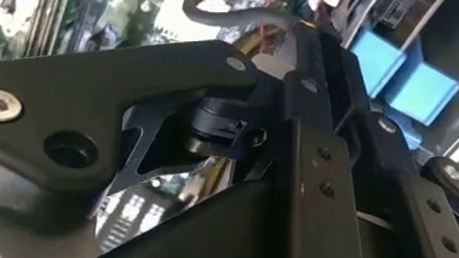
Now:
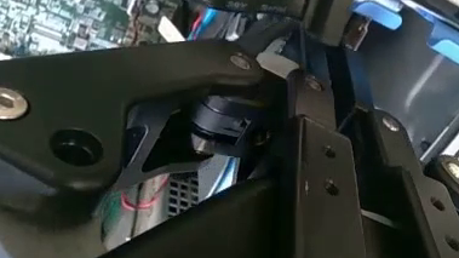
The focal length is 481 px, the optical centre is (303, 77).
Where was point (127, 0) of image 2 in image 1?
out of view
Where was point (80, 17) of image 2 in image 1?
out of view
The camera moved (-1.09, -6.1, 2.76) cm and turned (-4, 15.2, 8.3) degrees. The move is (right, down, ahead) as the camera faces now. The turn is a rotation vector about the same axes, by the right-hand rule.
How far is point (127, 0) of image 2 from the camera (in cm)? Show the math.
Match in image 1: out of view, so can't triangulate
Estimated depth ~ 27.8 cm
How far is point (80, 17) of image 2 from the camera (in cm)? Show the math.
Match in image 1: out of view, so can't triangulate
Estimated depth ~ 27.8 cm
